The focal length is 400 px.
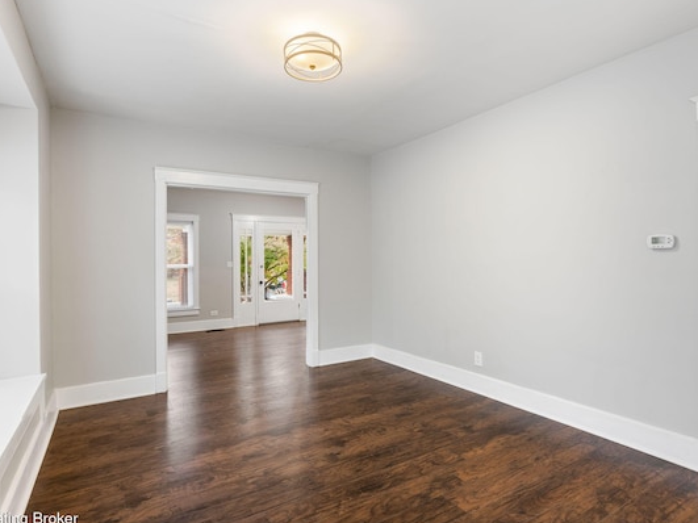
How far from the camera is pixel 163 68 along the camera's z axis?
2.87 meters

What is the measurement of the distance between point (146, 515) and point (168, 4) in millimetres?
2684

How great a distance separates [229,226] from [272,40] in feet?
19.0

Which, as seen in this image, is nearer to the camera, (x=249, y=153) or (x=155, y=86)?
(x=155, y=86)

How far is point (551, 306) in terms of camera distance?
322 centimetres

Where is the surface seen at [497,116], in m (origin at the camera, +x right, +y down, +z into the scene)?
(1.34, -1.31, 3.64)

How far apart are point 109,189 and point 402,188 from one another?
3075mm

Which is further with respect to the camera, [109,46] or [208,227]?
[208,227]

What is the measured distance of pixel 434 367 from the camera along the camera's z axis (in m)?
4.37

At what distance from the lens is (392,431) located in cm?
303

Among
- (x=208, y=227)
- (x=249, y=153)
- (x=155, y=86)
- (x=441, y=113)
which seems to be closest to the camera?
(x=155, y=86)

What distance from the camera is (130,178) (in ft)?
12.8

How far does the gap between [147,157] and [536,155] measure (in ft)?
11.8

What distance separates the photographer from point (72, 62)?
2.76 meters

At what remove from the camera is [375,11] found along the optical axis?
222cm

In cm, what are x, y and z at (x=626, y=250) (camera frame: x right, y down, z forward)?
(191, -8, 275)

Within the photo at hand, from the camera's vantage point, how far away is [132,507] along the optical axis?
2131 mm

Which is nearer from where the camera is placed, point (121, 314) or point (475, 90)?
point (475, 90)

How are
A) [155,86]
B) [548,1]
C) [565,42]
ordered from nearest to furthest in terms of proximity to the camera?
[548,1]
[565,42]
[155,86]

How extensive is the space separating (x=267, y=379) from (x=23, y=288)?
7.88 feet

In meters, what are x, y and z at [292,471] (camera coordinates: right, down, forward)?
(-0.35, 1.30, 2.48)

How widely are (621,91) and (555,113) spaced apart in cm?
47

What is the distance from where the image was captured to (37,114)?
278 cm
